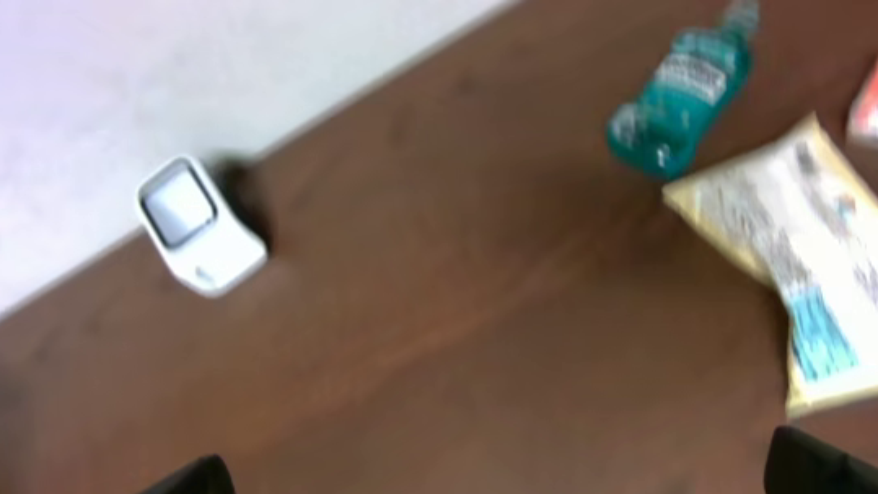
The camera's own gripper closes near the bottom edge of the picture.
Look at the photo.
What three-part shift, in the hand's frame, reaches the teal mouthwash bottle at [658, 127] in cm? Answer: Go 14.7 cm right, 1.2 cm up and 39.4 cm forward.
